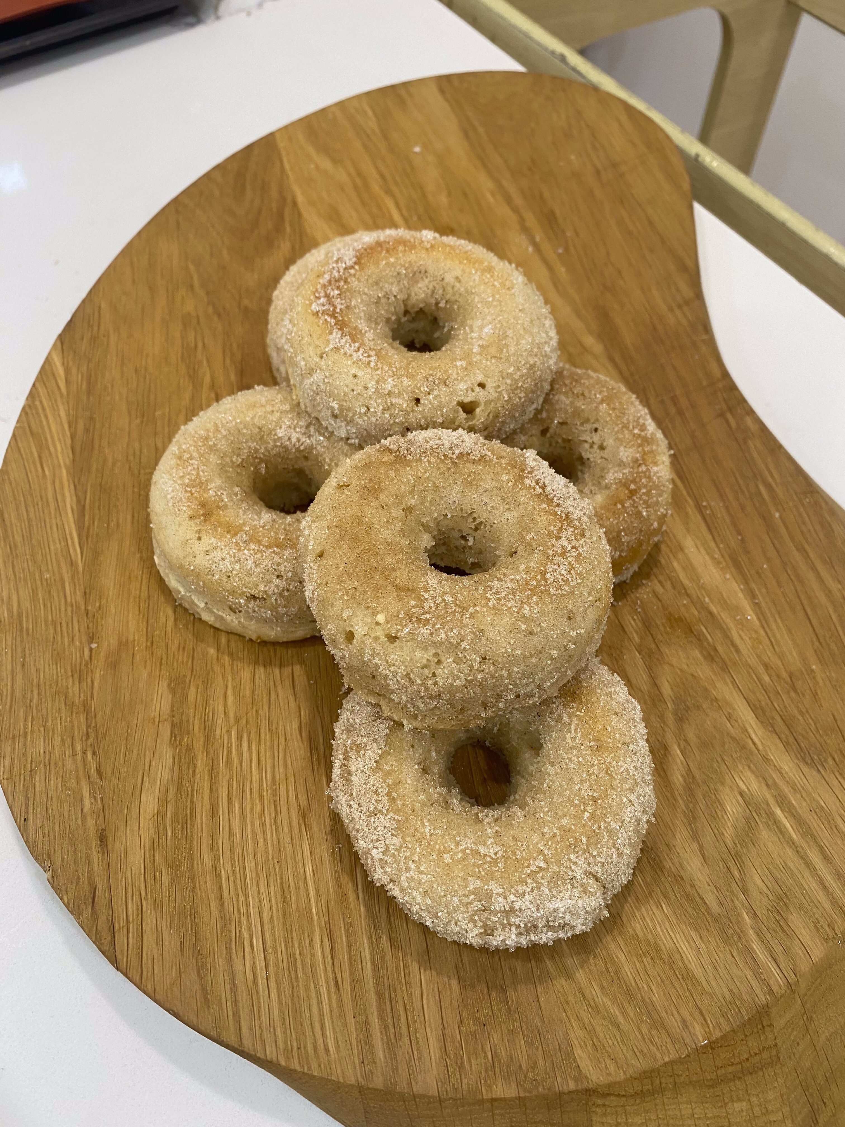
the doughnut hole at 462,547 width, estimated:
1.7cm.
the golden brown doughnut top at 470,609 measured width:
7.6cm.
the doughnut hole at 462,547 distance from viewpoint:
33.8cm.
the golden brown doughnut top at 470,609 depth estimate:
30.4cm.
